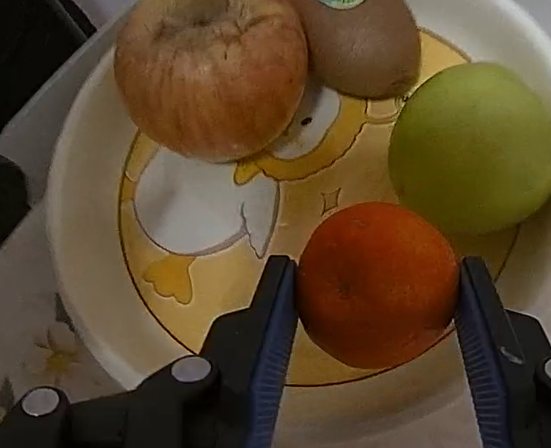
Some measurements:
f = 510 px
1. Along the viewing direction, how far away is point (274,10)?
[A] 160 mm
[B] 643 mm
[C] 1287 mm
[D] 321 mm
[A]
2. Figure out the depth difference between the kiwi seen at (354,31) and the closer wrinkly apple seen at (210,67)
23 mm
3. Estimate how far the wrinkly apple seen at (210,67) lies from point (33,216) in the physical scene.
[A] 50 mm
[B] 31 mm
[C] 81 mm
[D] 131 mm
[D]
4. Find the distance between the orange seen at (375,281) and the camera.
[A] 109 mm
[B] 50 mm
[A]
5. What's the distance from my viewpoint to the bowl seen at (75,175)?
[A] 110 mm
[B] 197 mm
[B]
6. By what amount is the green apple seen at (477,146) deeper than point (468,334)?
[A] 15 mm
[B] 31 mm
[B]
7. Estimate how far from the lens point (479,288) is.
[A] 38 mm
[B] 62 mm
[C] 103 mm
[C]
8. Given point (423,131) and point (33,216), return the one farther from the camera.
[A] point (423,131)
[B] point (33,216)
[B]
